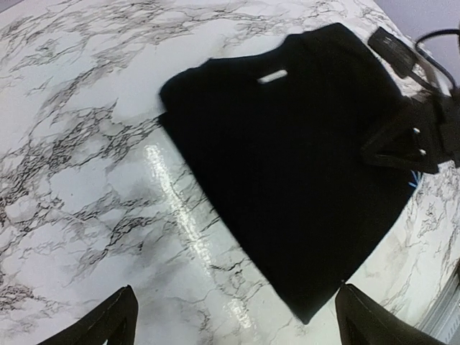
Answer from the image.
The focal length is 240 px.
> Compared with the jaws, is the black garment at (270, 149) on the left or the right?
right
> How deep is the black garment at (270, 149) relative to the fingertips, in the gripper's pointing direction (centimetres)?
15.8
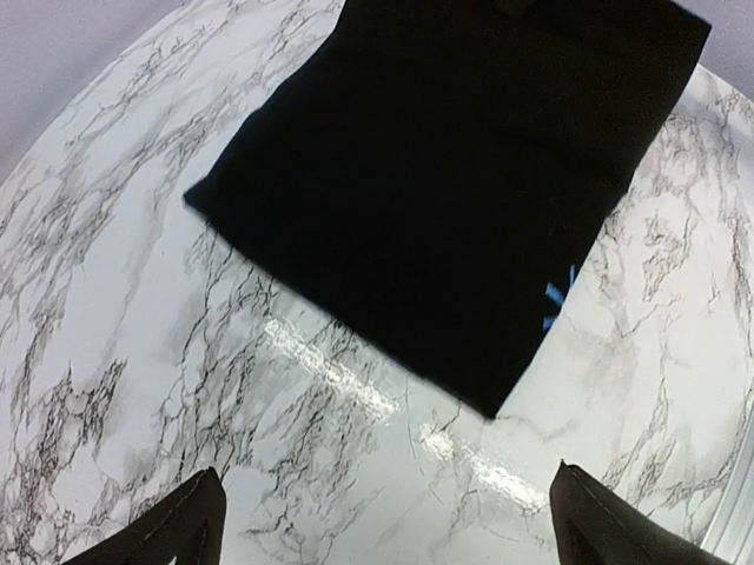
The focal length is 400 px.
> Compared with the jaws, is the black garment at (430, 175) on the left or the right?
right
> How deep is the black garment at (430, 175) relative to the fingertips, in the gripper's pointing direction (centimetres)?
18.2
